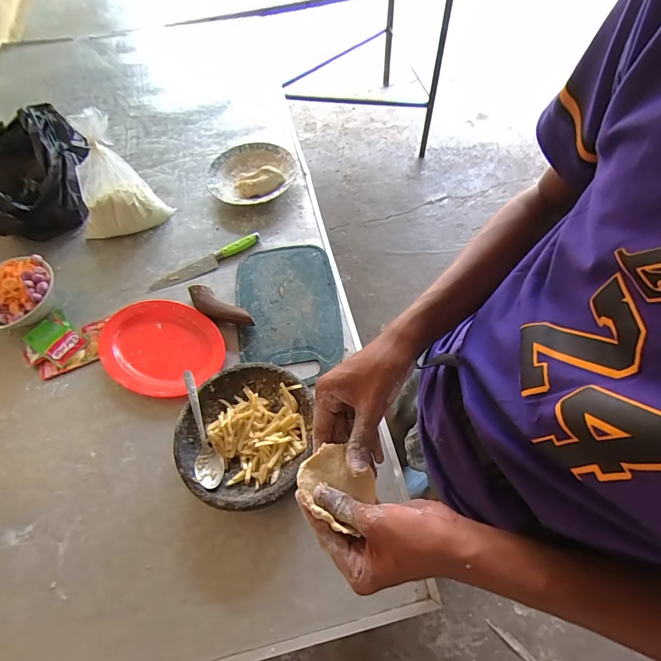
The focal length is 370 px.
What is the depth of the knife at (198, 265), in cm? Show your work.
Edge pixels: (149, 291), (259, 237)
True size parallel to the image plane: about 24.4 cm
Size in the image = sqrt((259 - 149)^2 + (291 - 237)^2) = 123 px
Depth = focal length * true size / size in the image = 370 * 24.4 / 123 = 73.4 cm
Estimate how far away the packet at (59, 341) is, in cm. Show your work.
Edge pixels: (33, 360), (71, 325)
True size parallel to the image plane: about 9.1 cm
Size in the image = sqrt((71 - 33)^2 + (360 - 325)^2) = 52 px
Depth = focal length * true size / size in the image = 370 * 9.1 / 52 = 64.8 cm
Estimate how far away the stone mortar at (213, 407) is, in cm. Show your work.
Edge pixels: (243, 364), (243, 510)
True size parallel to the image plane: about 21.6 cm
Size in the image = 510 - 364 = 146 px
Depth = focal length * true size / size in the image = 370 * 21.6 / 146 = 54.7 cm
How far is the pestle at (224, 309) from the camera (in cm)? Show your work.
Edge pixels: (189, 286), (253, 326)
True size parallel to the image plane: about 13.6 cm
Size in the image = sqrt((253 - 189)^2 + (326 - 286)^2) = 75 px
Depth = focal length * true size / size in the image = 370 * 13.6 / 75 = 67.1 cm
